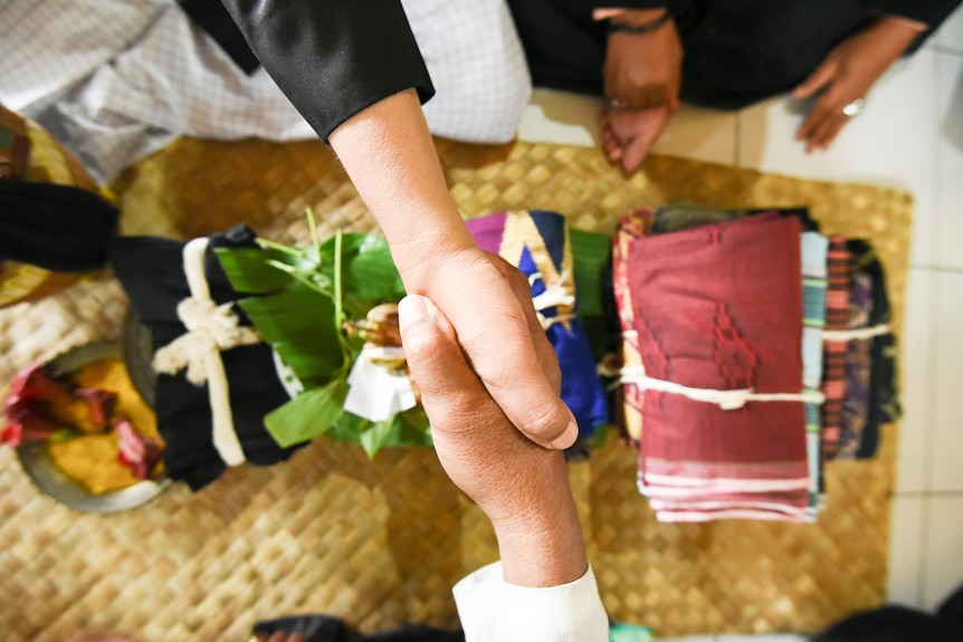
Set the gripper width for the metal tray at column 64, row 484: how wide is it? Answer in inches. Best guess: 7.9 in.
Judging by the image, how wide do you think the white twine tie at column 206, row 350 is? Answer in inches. That'd be about 4.8 in.
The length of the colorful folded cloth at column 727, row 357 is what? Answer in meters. Somewhere around 0.317 m.
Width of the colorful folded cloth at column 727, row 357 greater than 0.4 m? No
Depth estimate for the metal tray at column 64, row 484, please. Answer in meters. About 0.870 m.
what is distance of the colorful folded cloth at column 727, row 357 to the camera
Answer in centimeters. Roughly 74.9 cm from the viewpoint.
